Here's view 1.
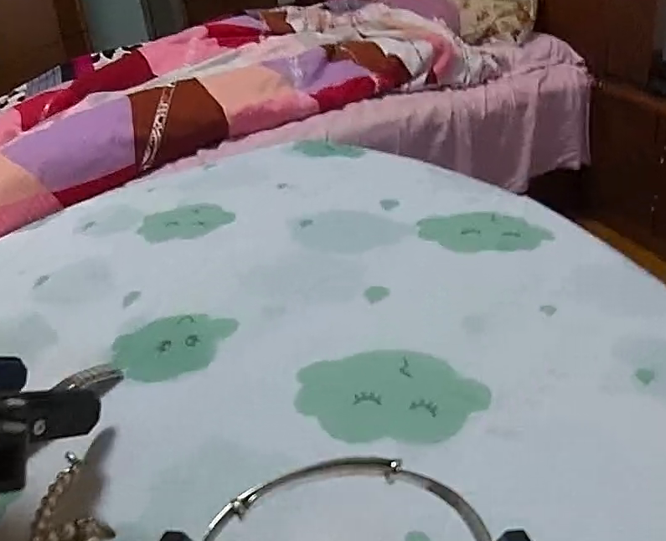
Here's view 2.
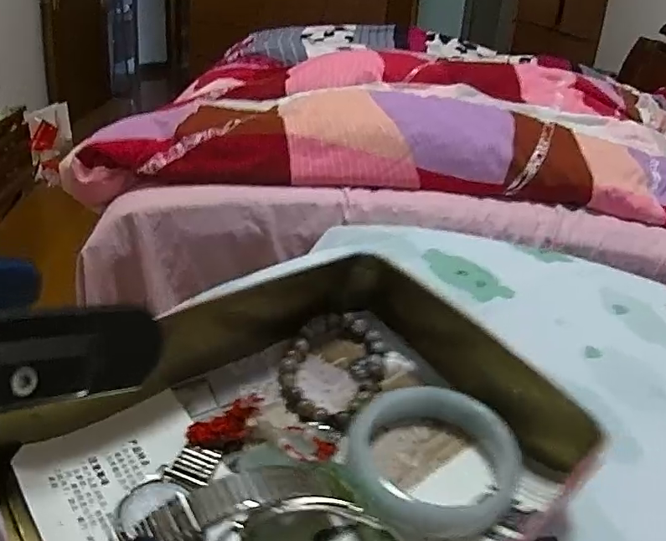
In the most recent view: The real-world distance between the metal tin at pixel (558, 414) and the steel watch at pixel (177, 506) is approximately 15.3 cm.
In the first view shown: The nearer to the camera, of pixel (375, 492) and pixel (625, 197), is pixel (375, 492).
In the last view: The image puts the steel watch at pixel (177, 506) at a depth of 14.6 cm.
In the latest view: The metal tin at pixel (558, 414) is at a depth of 19.2 cm.
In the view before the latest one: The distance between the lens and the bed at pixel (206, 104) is 97.1 cm.
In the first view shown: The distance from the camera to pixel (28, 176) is 80.0 cm.
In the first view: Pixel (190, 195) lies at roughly 36.3 cm from the camera.
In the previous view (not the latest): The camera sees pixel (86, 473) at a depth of 17.3 cm.
